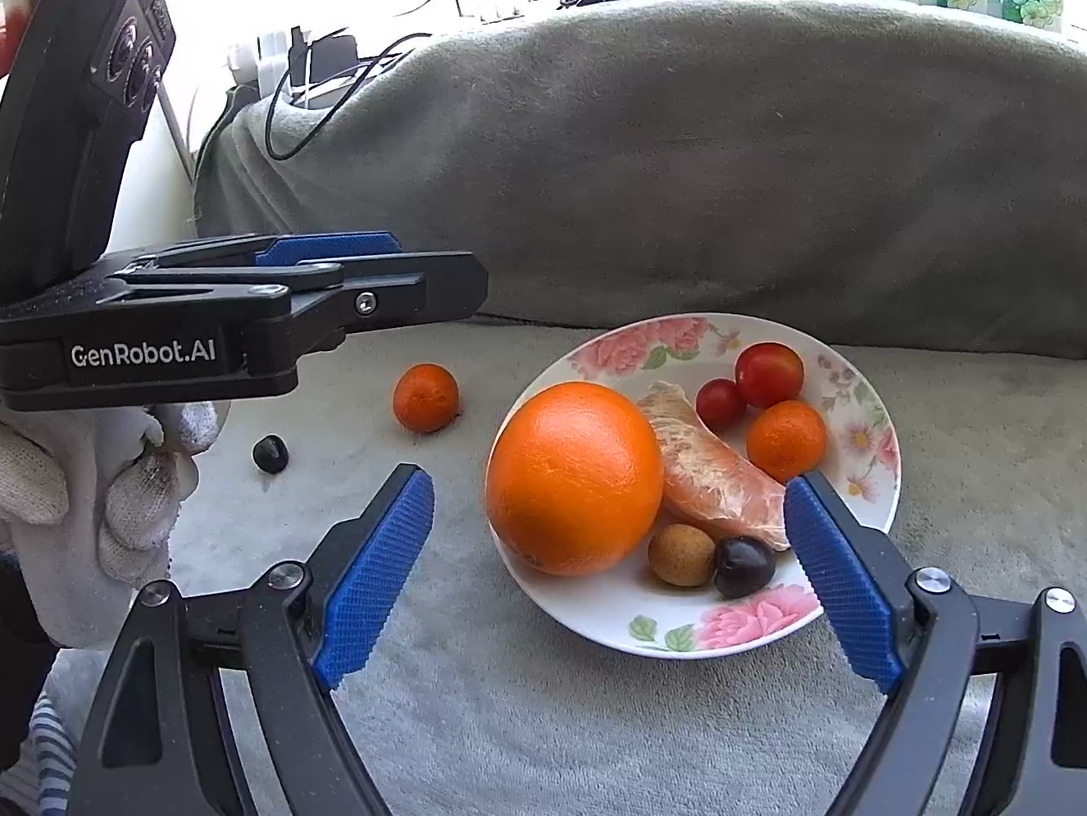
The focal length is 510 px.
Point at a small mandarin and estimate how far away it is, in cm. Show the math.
Location: (426, 397)
Opposite edges: (426, 363), (426, 435)
Span in pixels = 435 - 363 = 72 px
Physical span ≈ 4.1 cm
Distance from the camera = focal length · physical span / span in pixels = 510 · 4.1 / 72 = 29.0 cm
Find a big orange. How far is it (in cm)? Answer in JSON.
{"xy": [575, 479], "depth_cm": 15.5}
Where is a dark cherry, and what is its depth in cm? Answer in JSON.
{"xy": [270, 454], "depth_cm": 26.5}
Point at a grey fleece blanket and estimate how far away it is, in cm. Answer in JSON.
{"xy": [684, 748], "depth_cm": 13.3}
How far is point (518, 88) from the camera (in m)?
0.233
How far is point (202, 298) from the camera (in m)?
0.068
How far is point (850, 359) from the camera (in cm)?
27.1
